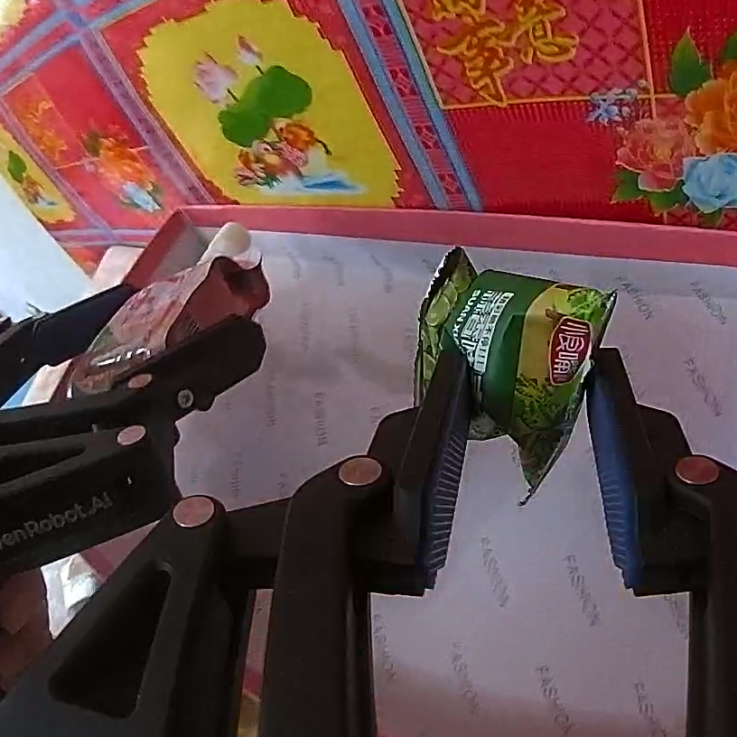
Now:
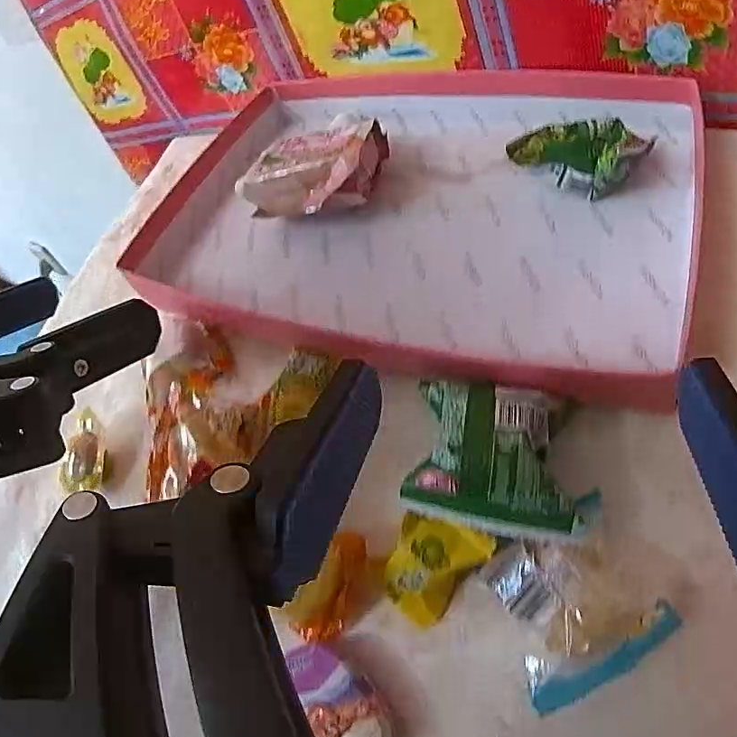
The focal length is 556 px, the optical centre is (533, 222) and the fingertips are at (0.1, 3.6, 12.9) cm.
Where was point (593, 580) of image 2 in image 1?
out of view
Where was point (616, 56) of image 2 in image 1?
[634, 198]
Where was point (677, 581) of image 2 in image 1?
out of view
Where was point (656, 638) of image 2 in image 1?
out of view
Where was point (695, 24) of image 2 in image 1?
out of view
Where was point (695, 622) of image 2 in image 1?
out of view
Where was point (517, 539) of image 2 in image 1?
out of view
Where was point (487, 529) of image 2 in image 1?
out of view
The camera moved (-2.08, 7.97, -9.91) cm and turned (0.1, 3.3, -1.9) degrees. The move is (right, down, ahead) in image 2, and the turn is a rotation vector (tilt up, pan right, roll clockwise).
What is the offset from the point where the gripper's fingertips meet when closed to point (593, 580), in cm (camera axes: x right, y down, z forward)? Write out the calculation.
In image 1: out of view, so can't triangulate
Estimated depth ≈ 13.2 cm
Right of the camera ≈ 1.7 cm
Down from the camera ≈ 10.1 cm
Offset = (right, down, depth) − fingertips = (1.7, 10.1, 13.2) − (0.1, 3.6, 12.9) = (1.6, 6.5, 0.3) cm
Between the fingers? no
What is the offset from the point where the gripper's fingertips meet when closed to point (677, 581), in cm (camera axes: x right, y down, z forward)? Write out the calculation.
In image 1: out of view, so can't triangulate
Estimated depth ≈ 14.5 cm
Right of the camera ≈ 4.6 cm
Down from the camera ≈ 11.4 cm
Offset = (right, down, depth) − fingertips = (4.6, 11.4, 14.5) − (0.1, 3.6, 12.9) = (4.5, 7.8, 1.6) cm
Between the fingers? no
